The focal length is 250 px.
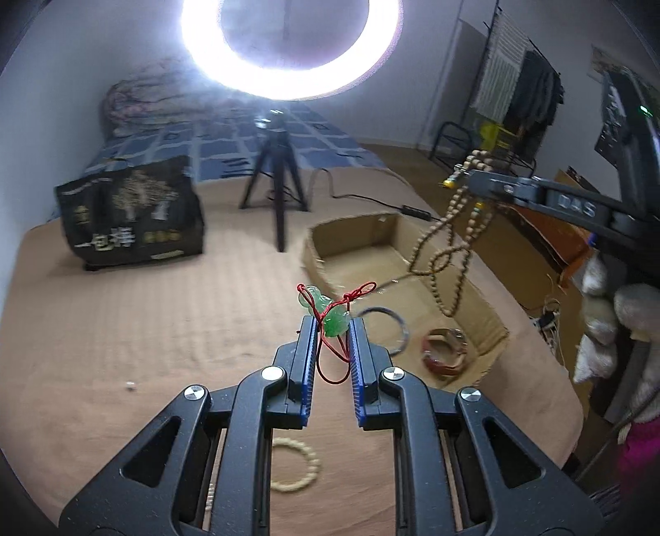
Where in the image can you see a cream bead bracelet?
(305, 468)

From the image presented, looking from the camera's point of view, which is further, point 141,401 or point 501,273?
point 501,273

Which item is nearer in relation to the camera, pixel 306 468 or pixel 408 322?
pixel 306 468

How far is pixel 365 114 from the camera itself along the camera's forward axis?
1.630 metres

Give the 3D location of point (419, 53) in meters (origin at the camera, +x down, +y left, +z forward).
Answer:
(-1.537, -0.658, 1.335)

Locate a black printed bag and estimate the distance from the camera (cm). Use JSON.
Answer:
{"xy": [132, 214], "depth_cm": 26.3}

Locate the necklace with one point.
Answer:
(449, 243)

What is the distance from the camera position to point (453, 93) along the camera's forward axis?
5.535ft

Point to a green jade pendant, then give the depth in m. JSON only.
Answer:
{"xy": [330, 315], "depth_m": 0.122}

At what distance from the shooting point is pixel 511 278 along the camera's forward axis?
97.6cm

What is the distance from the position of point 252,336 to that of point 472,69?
8.445 feet

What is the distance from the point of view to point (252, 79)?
0.785ft

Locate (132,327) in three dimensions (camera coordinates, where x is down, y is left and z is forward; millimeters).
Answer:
(83, 246, 236)

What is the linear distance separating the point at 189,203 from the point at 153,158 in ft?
1.576

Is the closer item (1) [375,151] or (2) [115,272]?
(2) [115,272]

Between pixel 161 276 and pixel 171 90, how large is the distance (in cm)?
86.6

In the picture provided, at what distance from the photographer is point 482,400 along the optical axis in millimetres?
60

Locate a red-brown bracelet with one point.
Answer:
(443, 365)

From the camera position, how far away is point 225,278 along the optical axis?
1.056ft

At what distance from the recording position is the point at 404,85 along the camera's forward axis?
1.530 m

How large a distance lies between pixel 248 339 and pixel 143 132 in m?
1.004

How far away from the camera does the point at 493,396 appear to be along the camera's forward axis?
252 millimetres

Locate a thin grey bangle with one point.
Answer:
(403, 329)
